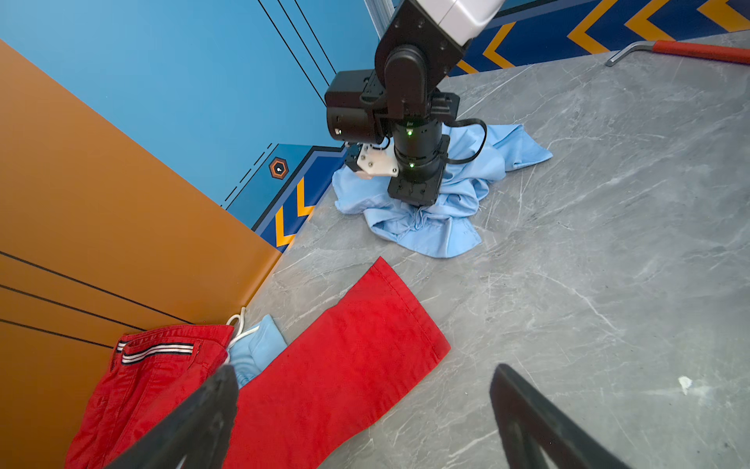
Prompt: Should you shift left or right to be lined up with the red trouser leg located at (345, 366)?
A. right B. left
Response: B.

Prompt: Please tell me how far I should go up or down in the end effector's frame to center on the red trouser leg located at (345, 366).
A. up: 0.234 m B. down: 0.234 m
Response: B.

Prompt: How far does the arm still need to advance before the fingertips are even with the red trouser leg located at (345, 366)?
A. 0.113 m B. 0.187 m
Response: B.

